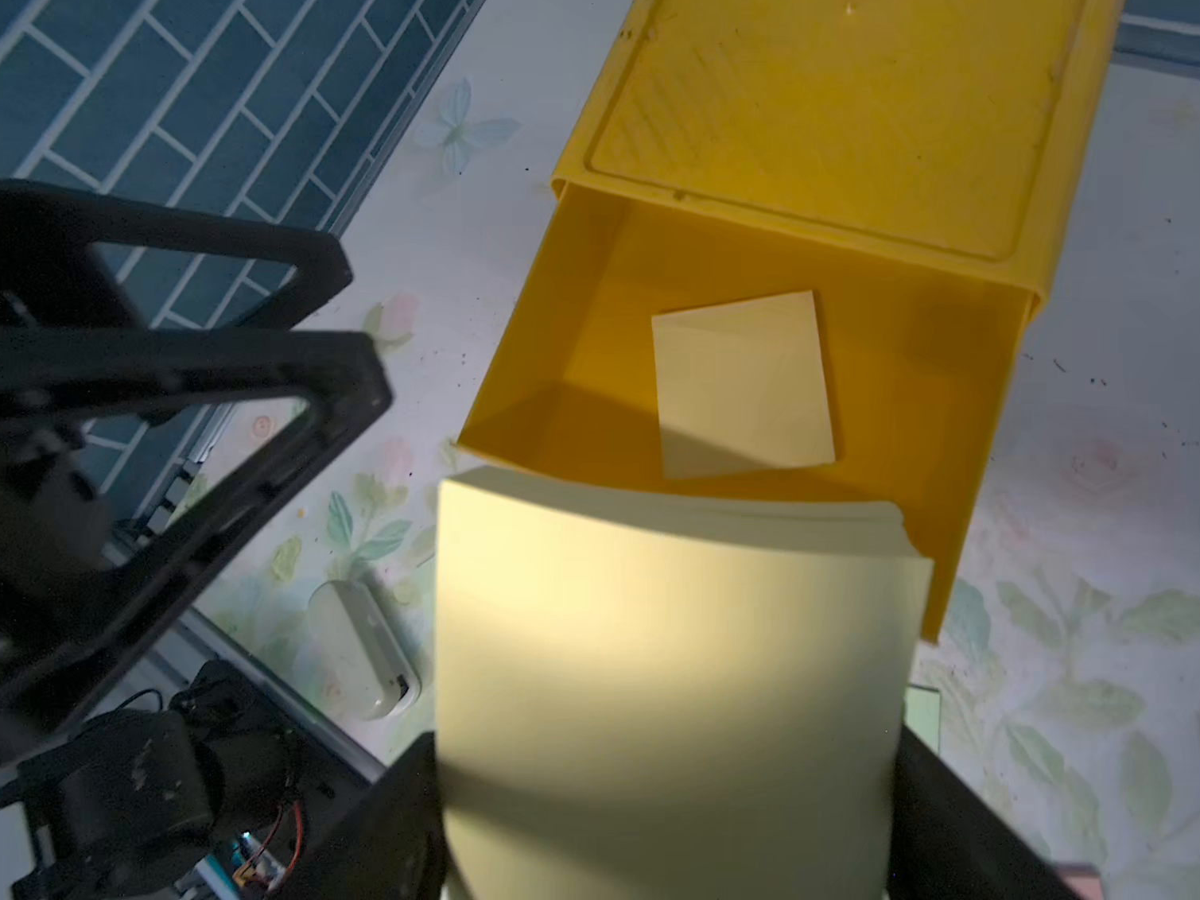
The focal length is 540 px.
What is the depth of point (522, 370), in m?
0.25
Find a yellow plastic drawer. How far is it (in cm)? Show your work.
Position in the image: (833, 129)
Opposite edges: (568, 145), (1044, 298)
Size in the image = sqrt((1044 - 568)^2 + (298 - 145)^2) = 500 px
True size ≈ 18.5 cm
Distance from the camera = focal length * true size / size in the image = 540 * 18.5 / 500 = 20.0 cm
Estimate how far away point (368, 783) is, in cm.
39.3
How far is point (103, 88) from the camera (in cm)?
40.8
